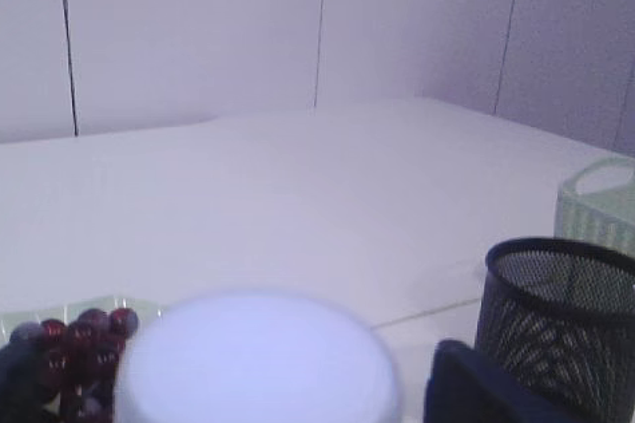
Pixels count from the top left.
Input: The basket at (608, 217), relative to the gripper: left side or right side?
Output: Right
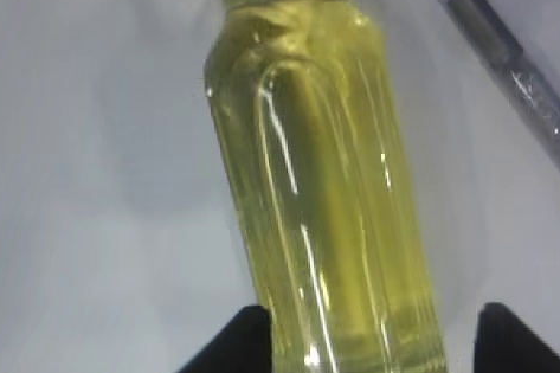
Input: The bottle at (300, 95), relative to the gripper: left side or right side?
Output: Left
